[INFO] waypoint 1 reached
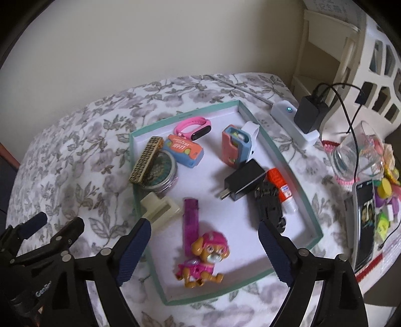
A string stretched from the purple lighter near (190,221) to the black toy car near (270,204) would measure 108 mm.
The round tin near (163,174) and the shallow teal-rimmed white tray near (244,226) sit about 136 mm from each other.
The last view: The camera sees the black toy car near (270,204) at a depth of 187 mm.
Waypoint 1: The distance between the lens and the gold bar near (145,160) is 205 mm.
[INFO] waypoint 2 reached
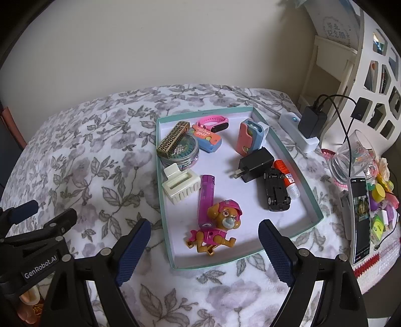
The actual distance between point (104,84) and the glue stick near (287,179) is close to 708 mm.
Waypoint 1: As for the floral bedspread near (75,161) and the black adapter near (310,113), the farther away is the floral bedspread.
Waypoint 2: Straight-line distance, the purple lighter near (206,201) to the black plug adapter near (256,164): 92 mm.
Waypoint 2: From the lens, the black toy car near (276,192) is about 207 mm away.
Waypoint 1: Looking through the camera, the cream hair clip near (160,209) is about 203 mm away.
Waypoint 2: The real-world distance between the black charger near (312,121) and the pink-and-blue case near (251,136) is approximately 152 mm.
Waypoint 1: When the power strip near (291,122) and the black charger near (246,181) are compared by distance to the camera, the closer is the black charger.
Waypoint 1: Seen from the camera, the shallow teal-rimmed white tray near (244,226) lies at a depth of 201 mm.
